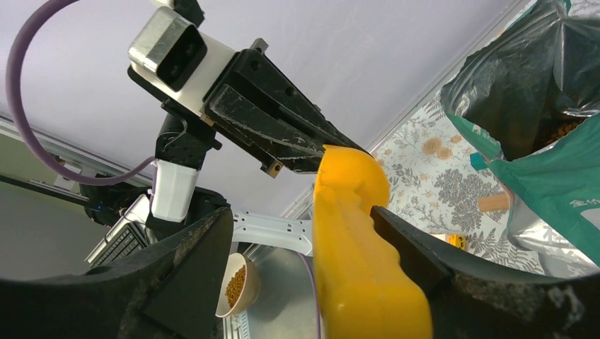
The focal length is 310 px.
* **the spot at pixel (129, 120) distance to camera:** 702 mm
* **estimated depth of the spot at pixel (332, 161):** 181 mm
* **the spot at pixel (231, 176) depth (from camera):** 869 mm
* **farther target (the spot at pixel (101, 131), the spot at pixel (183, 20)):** the spot at pixel (101, 131)
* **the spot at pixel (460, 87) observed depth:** 272 mm
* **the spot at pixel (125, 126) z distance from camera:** 708 mm
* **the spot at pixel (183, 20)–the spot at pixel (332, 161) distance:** 132 mm
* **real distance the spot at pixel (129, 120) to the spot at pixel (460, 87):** 692 mm
